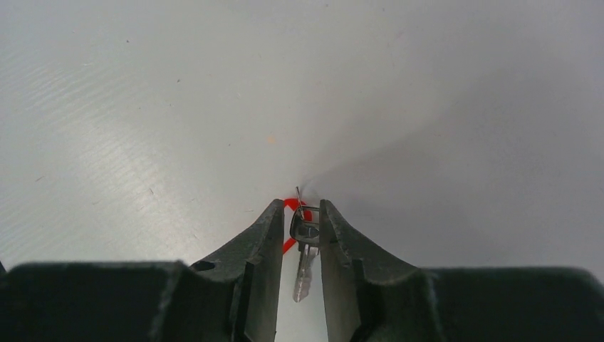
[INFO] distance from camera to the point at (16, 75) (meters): 0.17
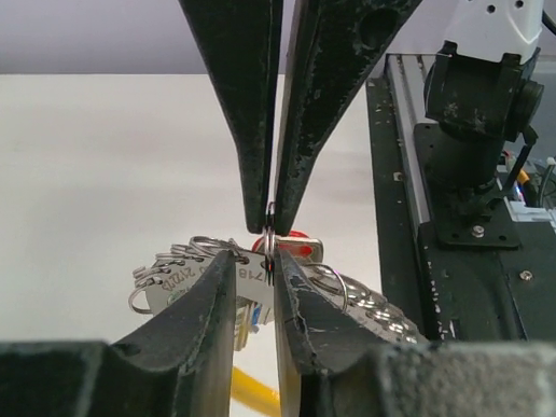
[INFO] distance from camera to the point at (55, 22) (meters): 0.73
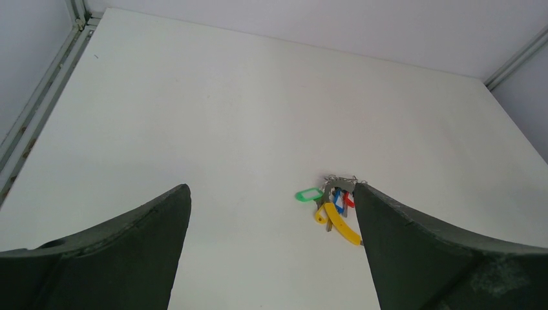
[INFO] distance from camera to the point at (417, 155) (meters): 0.60
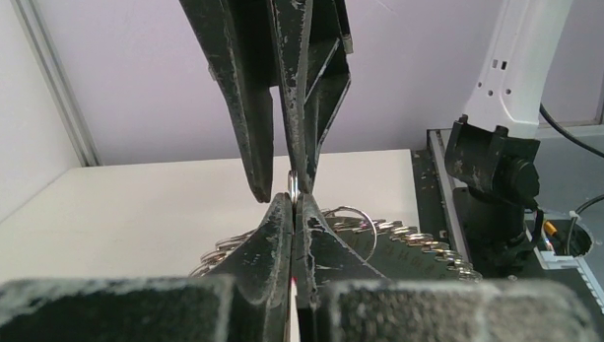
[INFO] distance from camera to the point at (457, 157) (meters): 0.46
